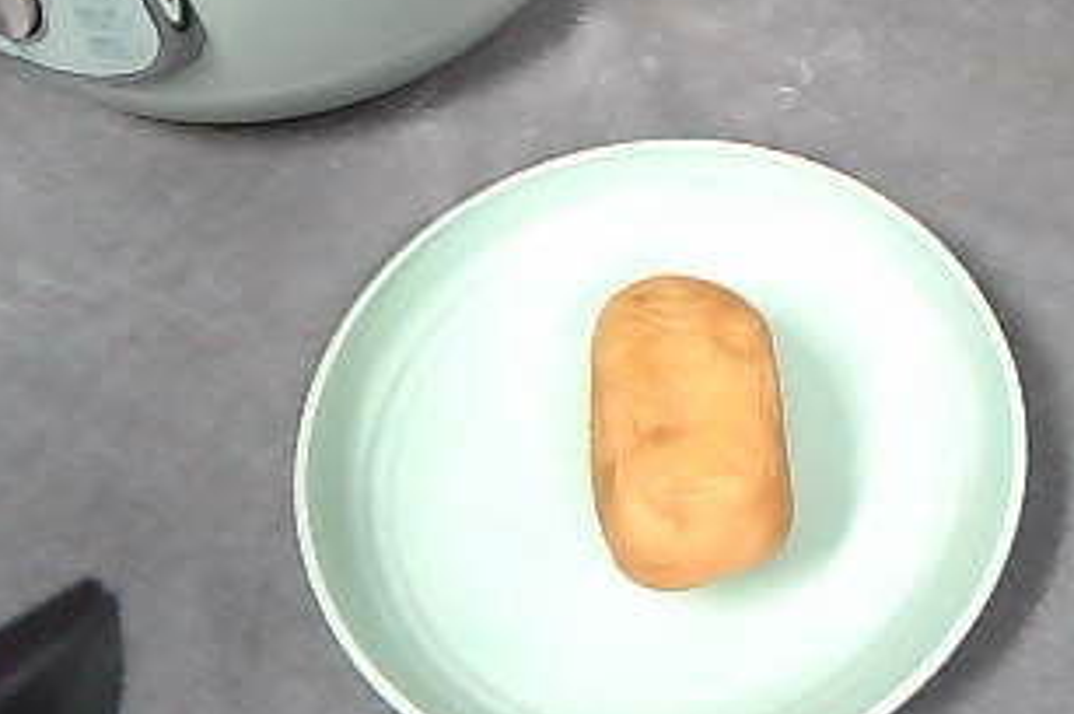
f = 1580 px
I want to know how far the matte oval potato is from the camera. [cm] No need to be exact. Don't use digits. forty centimetres
From this photo, how wide is the matte oval potato in cm? No need to be exact. Don't use digits. five centimetres
How much is the distance from the green plate at (474, 593) to the matte oval potato at (690, 428) in cm? No need to be exact. Don't use digits. eight centimetres
How long is the matte oval potato at its longest point in cm? No need to be exact. Don't use digits. eight centimetres
